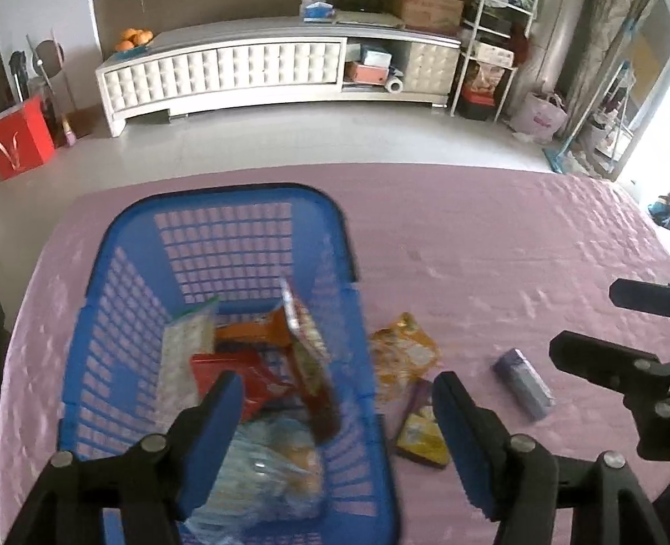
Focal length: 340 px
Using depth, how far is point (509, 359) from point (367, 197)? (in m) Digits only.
0.27
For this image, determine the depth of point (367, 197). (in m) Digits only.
0.45
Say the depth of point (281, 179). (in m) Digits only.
0.46
